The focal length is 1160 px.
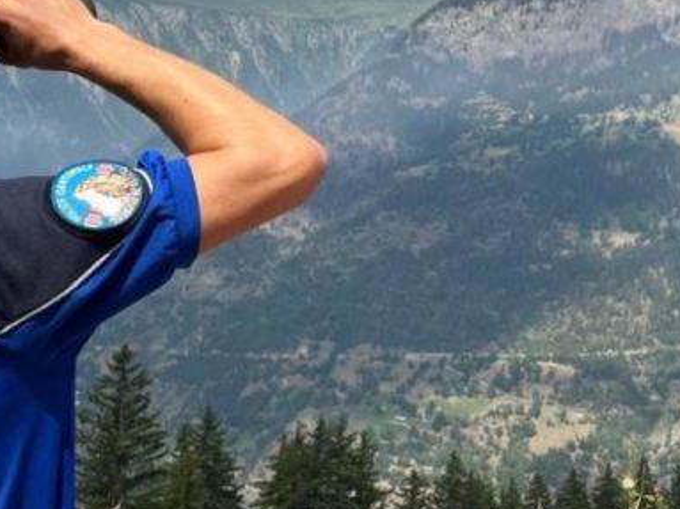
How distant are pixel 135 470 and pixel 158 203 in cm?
5070

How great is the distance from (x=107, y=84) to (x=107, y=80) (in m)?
0.02

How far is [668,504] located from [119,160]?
302cm

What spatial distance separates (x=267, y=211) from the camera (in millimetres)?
2147

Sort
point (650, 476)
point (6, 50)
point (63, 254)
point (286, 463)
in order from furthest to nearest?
point (286, 463), point (650, 476), point (6, 50), point (63, 254)

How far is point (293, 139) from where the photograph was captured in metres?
2.09

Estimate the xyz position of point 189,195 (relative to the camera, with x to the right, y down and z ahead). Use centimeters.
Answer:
(-26, -10, 202)

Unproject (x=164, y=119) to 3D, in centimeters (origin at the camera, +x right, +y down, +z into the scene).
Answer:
(-33, -25, 216)

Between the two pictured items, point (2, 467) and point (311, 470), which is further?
point (311, 470)

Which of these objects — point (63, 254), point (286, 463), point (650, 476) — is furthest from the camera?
point (286, 463)

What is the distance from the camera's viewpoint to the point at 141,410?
50.8 metres

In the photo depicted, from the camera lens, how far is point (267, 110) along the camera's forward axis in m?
2.15

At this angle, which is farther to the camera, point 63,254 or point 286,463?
point 286,463

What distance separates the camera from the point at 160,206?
200cm

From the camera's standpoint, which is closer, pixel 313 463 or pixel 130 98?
pixel 130 98

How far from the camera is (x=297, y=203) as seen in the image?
211cm

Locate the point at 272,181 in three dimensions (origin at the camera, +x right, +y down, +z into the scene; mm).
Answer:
(-122, -131, 2070)

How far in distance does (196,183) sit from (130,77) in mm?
278

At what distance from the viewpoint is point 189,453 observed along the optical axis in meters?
47.0

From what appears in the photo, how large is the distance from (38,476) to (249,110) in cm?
76

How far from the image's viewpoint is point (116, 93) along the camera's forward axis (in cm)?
235

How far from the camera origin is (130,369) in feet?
170

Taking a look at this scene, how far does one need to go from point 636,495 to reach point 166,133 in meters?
2.90
